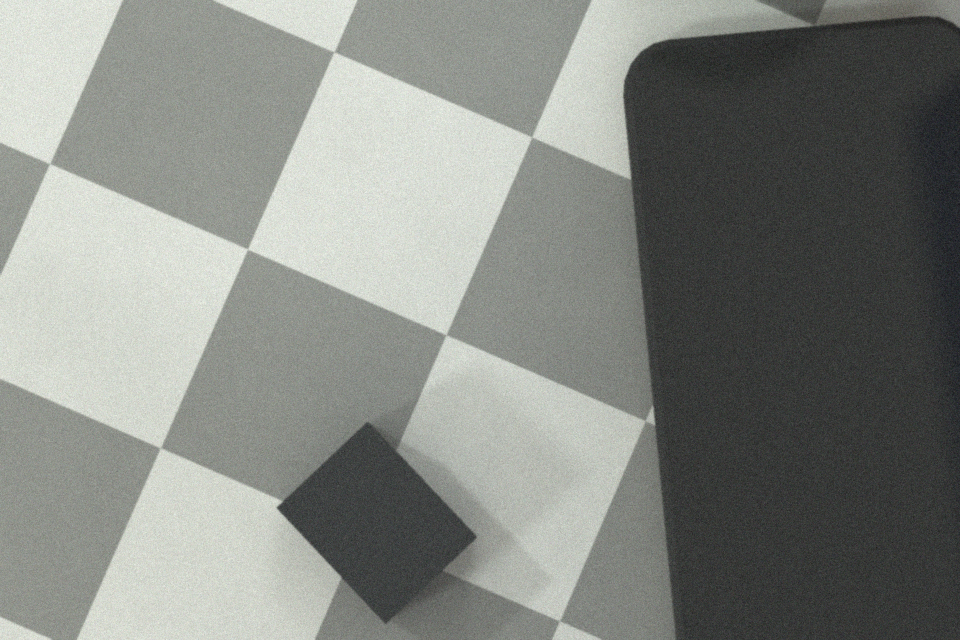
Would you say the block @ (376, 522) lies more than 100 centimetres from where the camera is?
no

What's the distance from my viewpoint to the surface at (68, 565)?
roughly 58.6 centimetres

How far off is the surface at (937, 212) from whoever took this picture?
roughly 58.2 centimetres

